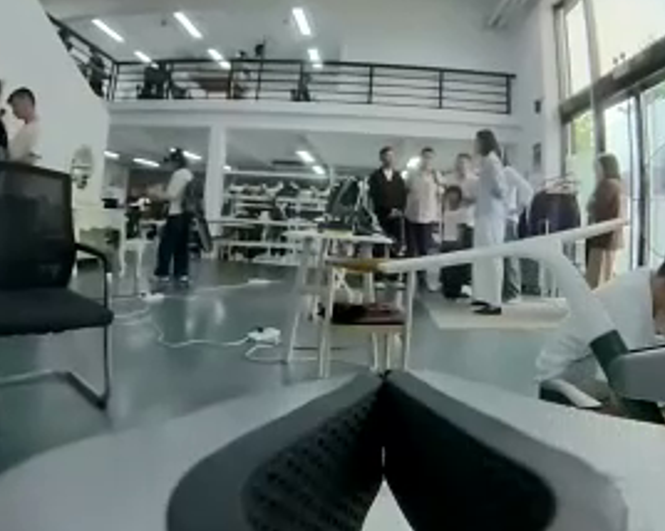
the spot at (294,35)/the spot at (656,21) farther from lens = the spot at (294,35)
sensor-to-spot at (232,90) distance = 5.95 m
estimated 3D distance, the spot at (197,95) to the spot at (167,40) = 1.31 m
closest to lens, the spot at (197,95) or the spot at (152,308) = the spot at (152,308)
